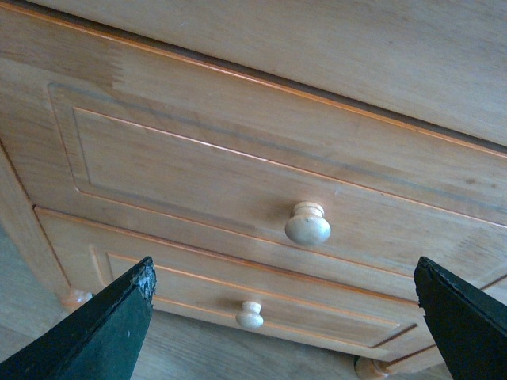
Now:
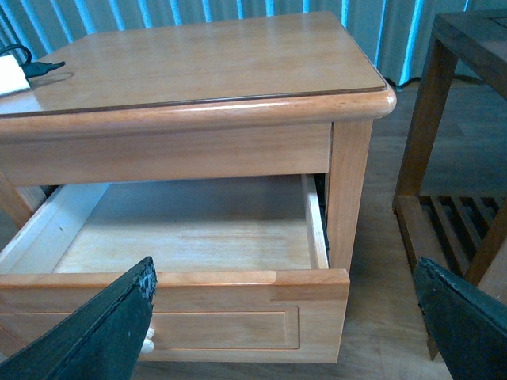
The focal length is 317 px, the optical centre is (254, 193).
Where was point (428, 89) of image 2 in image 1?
out of view
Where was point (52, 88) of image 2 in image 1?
out of view
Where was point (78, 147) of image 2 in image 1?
out of view
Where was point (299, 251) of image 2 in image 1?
out of view
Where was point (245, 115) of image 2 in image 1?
out of view
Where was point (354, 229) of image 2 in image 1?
out of view
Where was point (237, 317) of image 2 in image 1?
out of view
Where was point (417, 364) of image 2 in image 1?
out of view
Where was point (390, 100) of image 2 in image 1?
out of view
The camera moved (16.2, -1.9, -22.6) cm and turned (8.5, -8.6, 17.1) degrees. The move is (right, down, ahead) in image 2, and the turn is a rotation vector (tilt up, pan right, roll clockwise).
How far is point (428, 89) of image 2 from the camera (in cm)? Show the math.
In image 1: out of view, so can't triangulate
Depth ≈ 62.0 cm
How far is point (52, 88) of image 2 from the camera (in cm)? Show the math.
In image 1: out of view, so can't triangulate
Depth ≈ 35.8 cm
